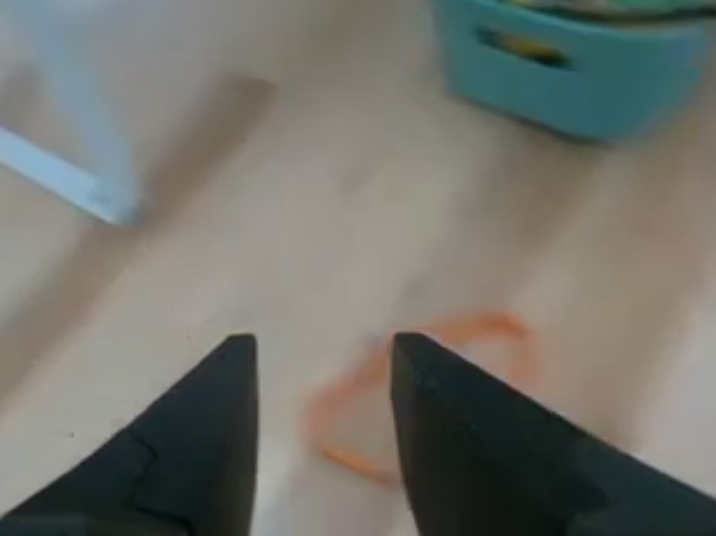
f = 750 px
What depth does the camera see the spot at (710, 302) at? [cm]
~24.7 cm.
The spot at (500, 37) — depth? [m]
~0.267 m.
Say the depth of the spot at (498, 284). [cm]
~25.6 cm.
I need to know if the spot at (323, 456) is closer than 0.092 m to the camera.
No.
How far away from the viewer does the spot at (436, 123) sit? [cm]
~29.9 cm.
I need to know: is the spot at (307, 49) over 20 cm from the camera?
Yes.
